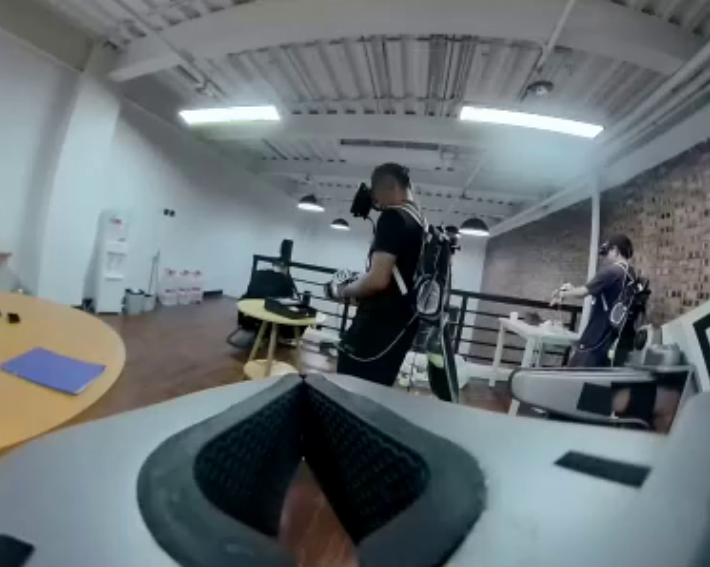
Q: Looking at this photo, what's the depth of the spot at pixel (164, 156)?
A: about 315 cm
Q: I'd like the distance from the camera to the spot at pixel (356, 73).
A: about 240 cm
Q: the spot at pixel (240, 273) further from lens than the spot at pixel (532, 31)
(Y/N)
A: Y
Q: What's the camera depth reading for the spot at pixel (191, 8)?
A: about 144 cm
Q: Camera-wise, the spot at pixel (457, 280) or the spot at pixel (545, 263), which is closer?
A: the spot at pixel (545, 263)
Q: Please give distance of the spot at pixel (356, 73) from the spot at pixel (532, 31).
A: about 169 cm
